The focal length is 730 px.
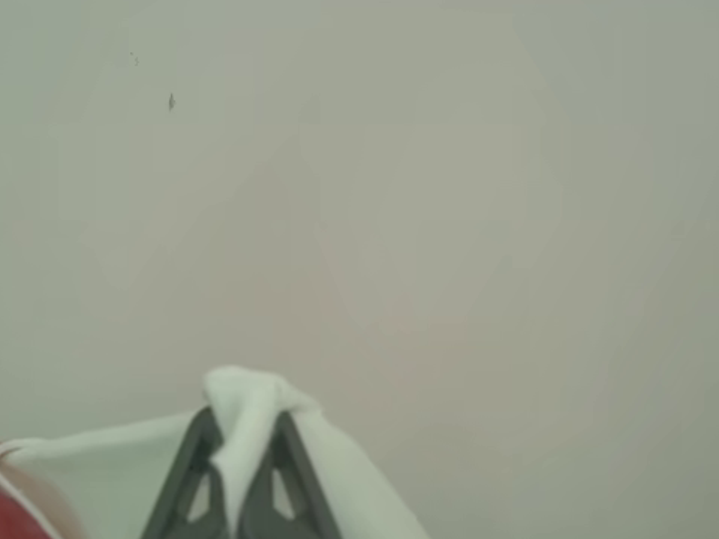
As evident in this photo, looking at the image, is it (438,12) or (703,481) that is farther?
(703,481)

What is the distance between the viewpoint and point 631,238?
0.625 meters

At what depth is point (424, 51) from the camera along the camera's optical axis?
529 millimetres

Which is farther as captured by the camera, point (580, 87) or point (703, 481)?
point (703, 481)

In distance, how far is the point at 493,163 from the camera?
566 mm

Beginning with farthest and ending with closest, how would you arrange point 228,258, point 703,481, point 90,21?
point 703,481 → point 228,258 → point 90,21

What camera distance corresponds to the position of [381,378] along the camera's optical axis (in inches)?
22.73

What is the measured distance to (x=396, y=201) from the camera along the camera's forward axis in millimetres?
547

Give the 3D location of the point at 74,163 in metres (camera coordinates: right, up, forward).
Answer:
(-0.182, 0.069, 0.462)

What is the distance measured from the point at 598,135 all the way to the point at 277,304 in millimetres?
264

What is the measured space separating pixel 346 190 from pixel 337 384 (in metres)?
0.145

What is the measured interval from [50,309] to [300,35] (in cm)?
24.2

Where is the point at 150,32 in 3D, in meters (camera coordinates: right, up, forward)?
(-0.129, 0.145, 0.463)

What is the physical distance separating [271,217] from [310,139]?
5.7cm

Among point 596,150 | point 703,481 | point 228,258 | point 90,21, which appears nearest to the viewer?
point 90,21

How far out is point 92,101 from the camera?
0.458 meters

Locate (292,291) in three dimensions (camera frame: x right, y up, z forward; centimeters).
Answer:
(-4.8, -1.6, 53.5)

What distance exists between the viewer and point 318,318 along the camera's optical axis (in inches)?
21.52

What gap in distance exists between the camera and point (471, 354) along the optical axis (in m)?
0.600

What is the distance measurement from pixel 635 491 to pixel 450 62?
0.427 meters

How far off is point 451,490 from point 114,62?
0.428 meters

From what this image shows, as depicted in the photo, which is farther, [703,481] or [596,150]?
[703,481]

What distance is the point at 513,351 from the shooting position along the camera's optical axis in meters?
0.612
